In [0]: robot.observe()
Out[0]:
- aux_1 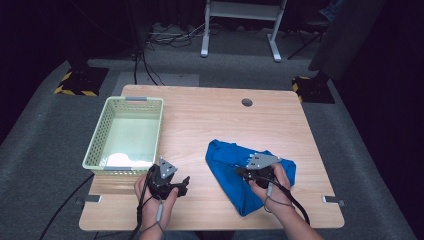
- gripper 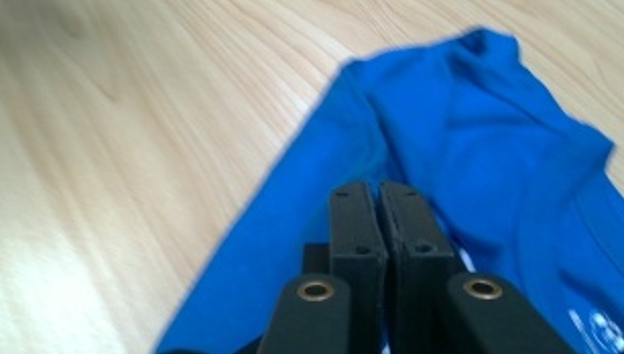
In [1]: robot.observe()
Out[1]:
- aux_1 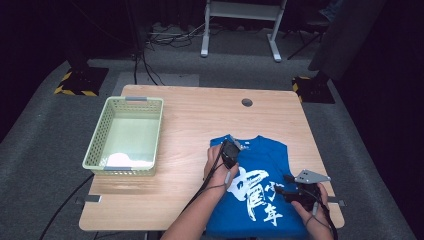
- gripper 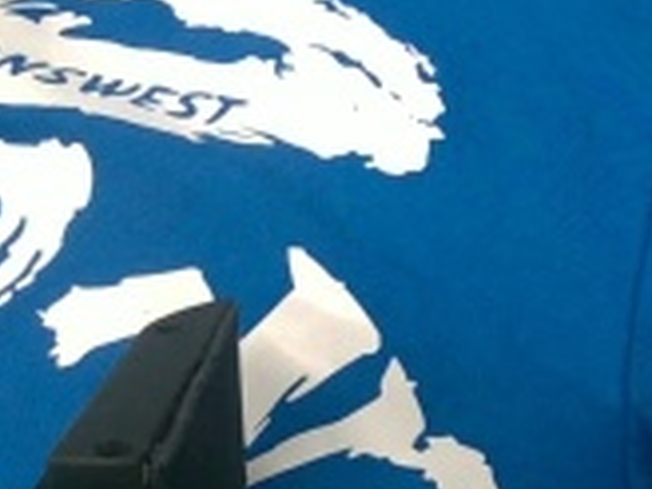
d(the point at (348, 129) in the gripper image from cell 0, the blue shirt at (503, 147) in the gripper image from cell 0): 6.9 centimetres
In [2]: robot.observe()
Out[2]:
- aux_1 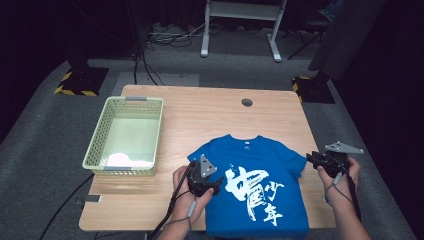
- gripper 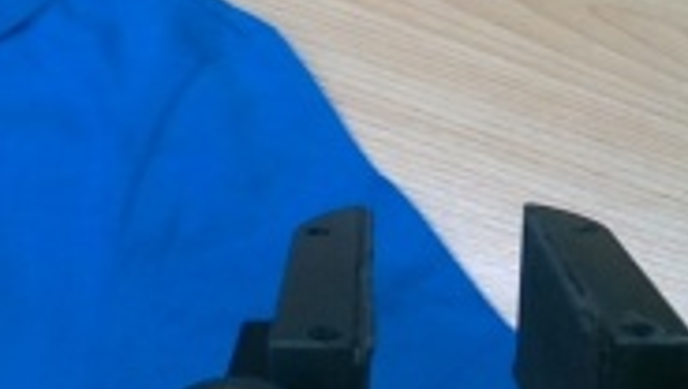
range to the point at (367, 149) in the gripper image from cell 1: 13.4 centimetres
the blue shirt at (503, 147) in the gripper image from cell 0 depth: 19.2 centimetres
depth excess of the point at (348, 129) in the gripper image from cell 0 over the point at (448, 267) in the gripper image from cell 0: 12.4 centimetres
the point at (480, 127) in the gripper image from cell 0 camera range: 19.3 centimetres
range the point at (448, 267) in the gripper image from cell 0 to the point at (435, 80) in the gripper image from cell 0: 14.1 centimetres
